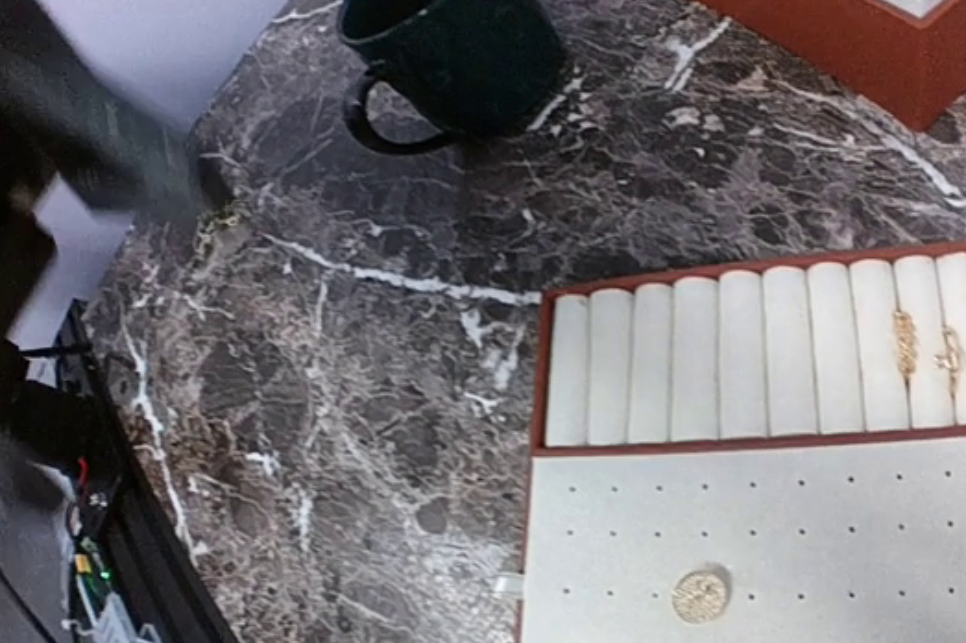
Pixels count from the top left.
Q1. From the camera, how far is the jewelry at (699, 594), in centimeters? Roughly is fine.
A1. 17

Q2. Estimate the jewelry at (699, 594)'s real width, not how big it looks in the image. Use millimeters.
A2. 17

